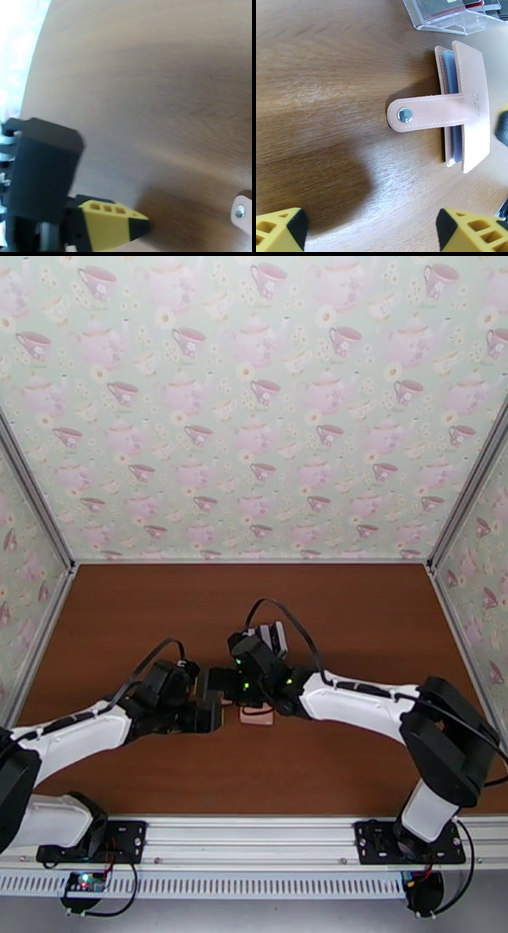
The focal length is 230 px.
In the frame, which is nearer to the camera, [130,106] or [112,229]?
[112,229]

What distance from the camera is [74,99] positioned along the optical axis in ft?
1.005

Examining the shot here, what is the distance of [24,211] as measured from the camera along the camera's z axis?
10.0 centimetres

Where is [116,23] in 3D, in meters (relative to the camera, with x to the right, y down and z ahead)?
(-0.014, -0.129, 0.264)

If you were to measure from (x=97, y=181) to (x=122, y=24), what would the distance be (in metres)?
0.189

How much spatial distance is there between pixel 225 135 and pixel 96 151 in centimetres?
14.9

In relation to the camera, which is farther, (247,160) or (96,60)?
(96,60)

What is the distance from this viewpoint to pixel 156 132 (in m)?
0.204

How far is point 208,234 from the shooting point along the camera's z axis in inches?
6.13

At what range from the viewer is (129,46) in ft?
0.794

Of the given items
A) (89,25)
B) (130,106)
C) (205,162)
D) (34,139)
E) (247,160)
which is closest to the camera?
(34,139)

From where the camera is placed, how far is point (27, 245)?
0.419 ft

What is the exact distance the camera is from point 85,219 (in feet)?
0.536

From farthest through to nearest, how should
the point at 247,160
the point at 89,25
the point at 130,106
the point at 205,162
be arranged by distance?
the point at 89,25
the point at 130,106
the point at 205,162
the point at 247,160

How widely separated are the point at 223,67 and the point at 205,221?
0.123 meters

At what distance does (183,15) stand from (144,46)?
0.177ft

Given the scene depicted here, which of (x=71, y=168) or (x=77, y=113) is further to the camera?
(x=77, y=113)

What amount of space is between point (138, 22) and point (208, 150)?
161mm

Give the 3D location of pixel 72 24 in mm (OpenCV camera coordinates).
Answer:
(-95, -175, 350)

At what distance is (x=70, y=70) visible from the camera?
32.6 centimetres

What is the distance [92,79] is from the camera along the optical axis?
28.2 centimetres

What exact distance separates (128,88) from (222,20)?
0.117 m

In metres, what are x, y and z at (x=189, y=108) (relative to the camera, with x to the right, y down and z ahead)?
(0.052, -0.015, 0.182)
